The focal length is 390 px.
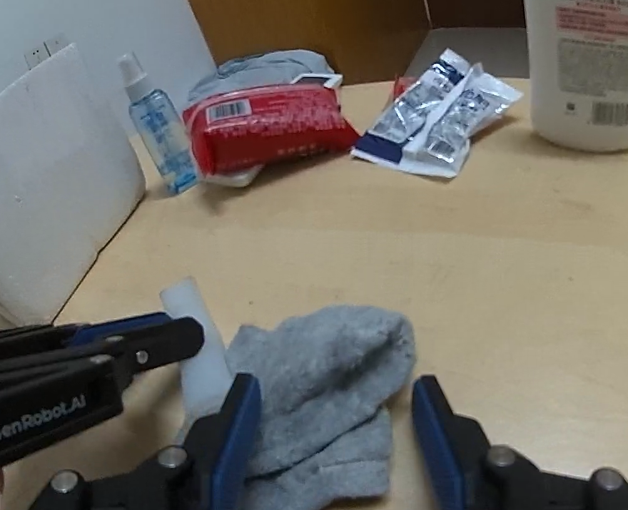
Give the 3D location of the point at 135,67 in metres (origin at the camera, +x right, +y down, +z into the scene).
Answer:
(-0.141, -0.149, 0.253)

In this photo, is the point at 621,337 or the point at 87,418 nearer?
the point at 87,418

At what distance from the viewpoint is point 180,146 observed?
295 millimetres

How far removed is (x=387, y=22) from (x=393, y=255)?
238.0 cm

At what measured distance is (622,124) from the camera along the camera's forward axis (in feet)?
0.558

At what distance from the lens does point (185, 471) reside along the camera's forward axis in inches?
2.79

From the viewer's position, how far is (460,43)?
271.1 centimetres

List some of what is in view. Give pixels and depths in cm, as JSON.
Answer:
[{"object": "grey sock", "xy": [328, 390], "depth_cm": 11.9}]

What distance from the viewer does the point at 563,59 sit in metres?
0.164

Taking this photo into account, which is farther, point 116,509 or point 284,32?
point 284,32

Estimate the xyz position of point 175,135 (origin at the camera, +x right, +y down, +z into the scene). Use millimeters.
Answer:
(-113, -98, 288)

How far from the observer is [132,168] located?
31.1cm

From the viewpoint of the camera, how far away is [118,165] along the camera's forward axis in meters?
0.296

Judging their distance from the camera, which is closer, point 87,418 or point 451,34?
point 87,418

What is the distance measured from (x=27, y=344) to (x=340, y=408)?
0.141 m

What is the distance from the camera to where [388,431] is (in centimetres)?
10.8

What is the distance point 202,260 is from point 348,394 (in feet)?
0.479

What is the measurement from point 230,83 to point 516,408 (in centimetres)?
159.1
